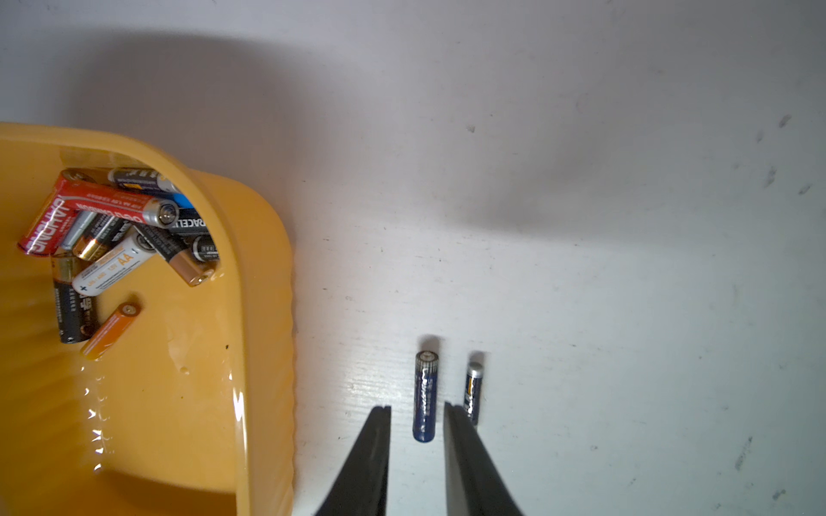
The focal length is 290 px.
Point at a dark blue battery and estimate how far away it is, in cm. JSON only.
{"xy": [426, 357], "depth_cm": 16.2}
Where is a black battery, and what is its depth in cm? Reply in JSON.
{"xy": [75, 307], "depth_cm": 16.9}
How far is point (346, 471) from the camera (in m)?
0.07
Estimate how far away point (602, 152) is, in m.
0.15
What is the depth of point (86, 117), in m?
0.16
